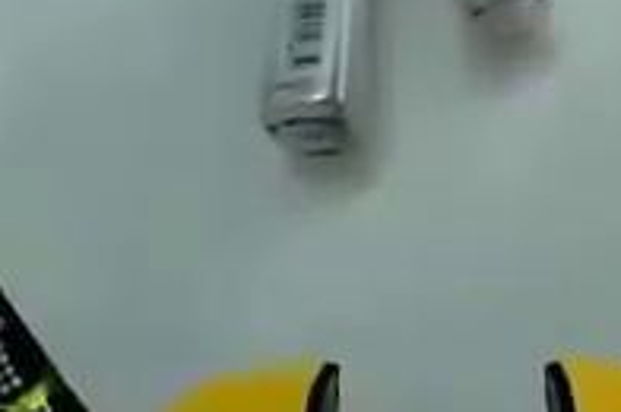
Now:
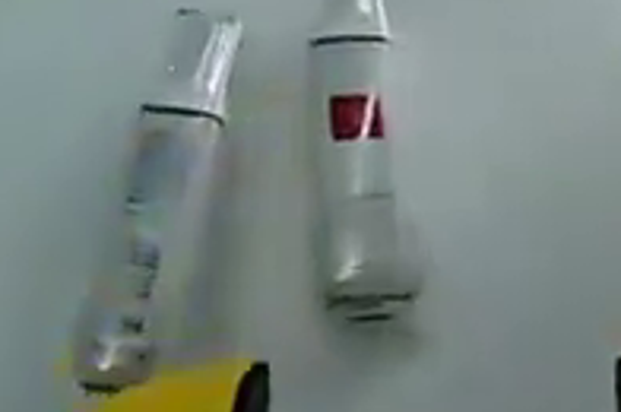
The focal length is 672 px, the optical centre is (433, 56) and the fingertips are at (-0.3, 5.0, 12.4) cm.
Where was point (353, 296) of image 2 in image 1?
[493, 1]
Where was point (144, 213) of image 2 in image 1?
out of view
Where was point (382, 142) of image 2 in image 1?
out of view
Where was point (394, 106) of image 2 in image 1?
out of view
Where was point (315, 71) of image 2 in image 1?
out of view
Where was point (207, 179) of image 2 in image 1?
out of view
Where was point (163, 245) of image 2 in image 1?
out of view
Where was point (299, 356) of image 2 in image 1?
[450, 81]
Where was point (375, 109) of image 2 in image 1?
out of view
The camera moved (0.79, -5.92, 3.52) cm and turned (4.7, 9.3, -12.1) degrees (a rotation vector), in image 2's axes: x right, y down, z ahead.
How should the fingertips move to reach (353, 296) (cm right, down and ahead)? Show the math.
In image 1: (493, 1)
Lens distortion: large, but it has little effect on this depth
With the camera's turn undone = (493, 1) rotated by (-4.7, -9.3, 12.1) degrees = (389, 58)
Shift in y = 58 - 296 = -238 px
Pixels from centre = 58 - 56 = 2 px
Depth = (focal length * move down - pixels from centre * move ahead) / shift = (672 * (-5.92) - 2 * 3.52) / (-238) = (-3978.24 - 7.04) / (-238) = -3985.28 / (-238) = 16.7 cm
Right of the camera: about -2.1 cm
Down from the camera: about 6.3 cm
From the fingertips = (right, down, depth) - fingertips = (-2.1, 6.3, 16.7) - (-0.3, 5.0, 12.4) = (-1.8, 1.3, 4.3) cm
Would closing now pinch that exact spot? no
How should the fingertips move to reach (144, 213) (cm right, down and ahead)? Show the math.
In image 1: out of view, so can't triangulate
Depth by eye: about 16.1 cm
Right of the camera: about -7.6 cm
Down from the camera: about 4.1 cm
From the fingertips = (right, down, depth) - fingertips = (-7.6, 4.1, 16.1) - (-0.3, 5.0, 12.4) = (-7.3, -0.9, 3.7) cm
Would closing now pinch that exact spot? no
